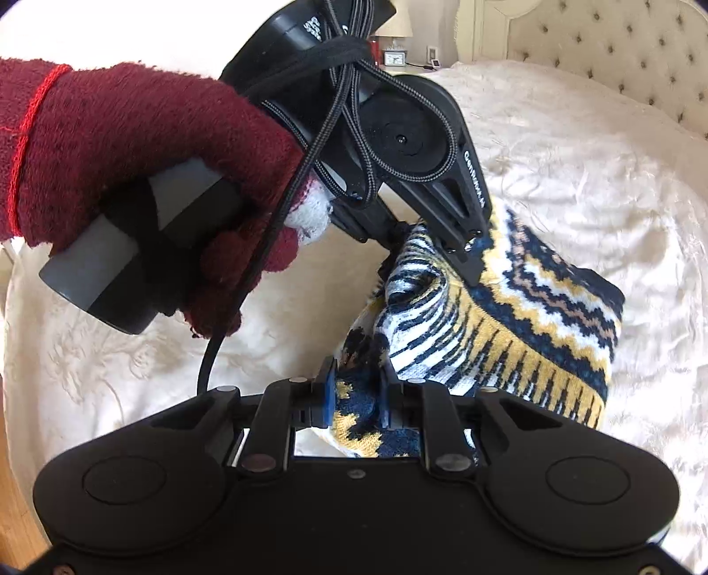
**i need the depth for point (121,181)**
3.5in

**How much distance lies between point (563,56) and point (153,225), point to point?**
64.6in

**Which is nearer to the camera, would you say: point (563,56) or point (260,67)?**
point (260,67)

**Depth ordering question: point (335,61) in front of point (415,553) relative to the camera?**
no

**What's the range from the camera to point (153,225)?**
4.0in

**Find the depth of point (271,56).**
4.4in

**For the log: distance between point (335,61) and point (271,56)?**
1.2in

